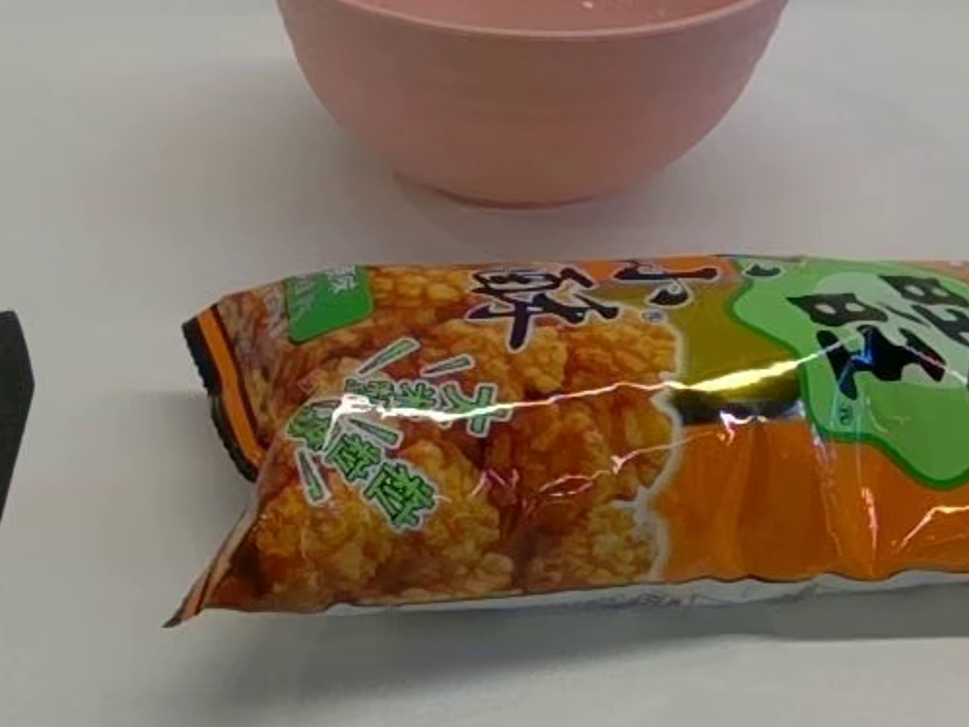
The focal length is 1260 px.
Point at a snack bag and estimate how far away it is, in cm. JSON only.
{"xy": [668, 430], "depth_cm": 23.3}
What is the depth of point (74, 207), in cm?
37.0
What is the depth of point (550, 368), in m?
0.238
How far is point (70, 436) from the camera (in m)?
0.295
